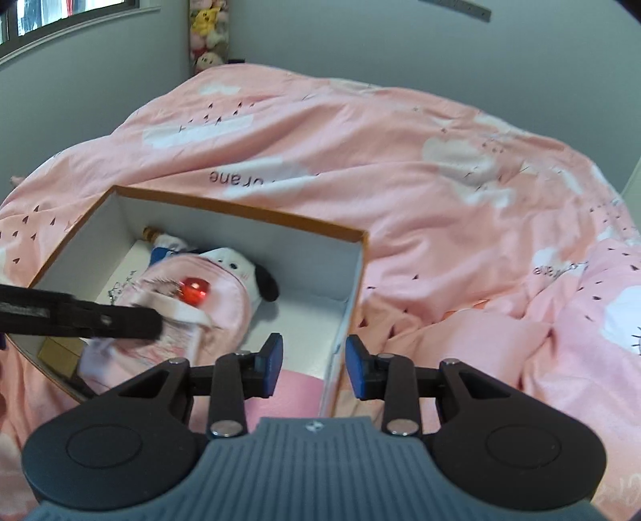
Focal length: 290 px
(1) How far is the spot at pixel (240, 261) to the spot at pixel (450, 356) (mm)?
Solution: Around 217 mm.
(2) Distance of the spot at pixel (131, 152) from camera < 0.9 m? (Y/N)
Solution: Y.
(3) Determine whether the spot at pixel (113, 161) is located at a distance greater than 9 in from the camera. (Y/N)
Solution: Y.
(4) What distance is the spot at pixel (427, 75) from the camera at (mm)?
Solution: Around 1454 mm.
